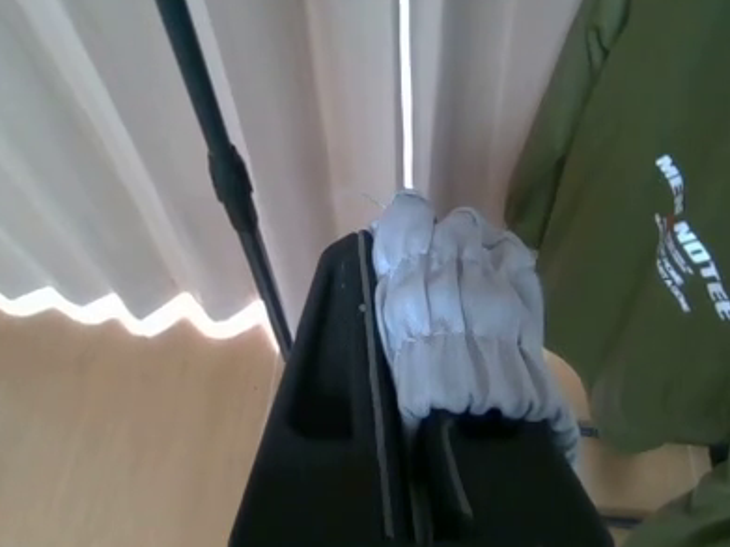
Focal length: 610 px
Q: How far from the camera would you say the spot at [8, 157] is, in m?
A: about 0.838 m
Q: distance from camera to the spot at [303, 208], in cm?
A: about 84.0 cm
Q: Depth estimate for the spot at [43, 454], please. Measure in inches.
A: about 46.9 in
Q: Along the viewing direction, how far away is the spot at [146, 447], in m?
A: about 1.182 m
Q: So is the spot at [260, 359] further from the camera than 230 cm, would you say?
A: no
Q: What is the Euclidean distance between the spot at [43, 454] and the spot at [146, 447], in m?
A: about 0.219 m
